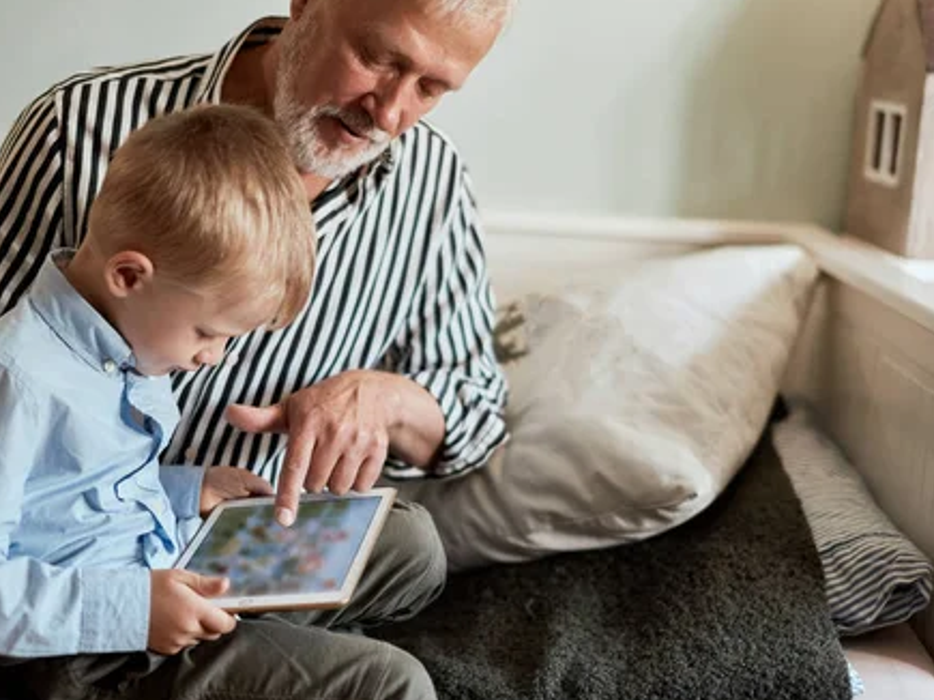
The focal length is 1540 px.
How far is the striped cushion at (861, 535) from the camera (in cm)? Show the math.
Edge pixels: (797, 406), (875, 630)
Physical size ≈ 25.2 cm
Size in pixels = √((875 - 797)² + (630 - 406)²) = 237 px
Distance = focal length × physical size / size in pixels = 1540 × 25.2 / 237 = 163.7 cm
